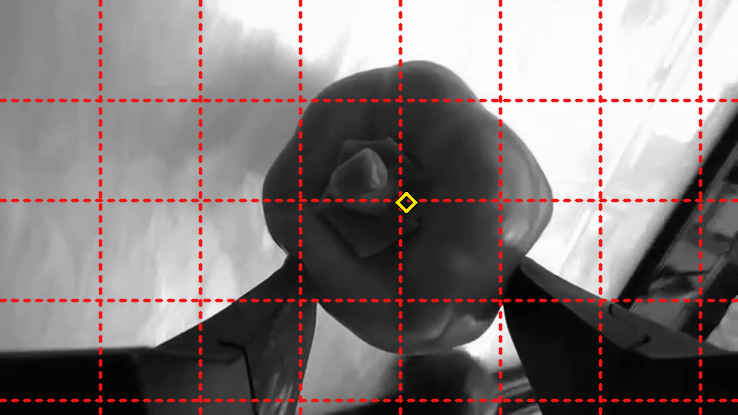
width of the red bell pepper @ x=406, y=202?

about 71 millimeters

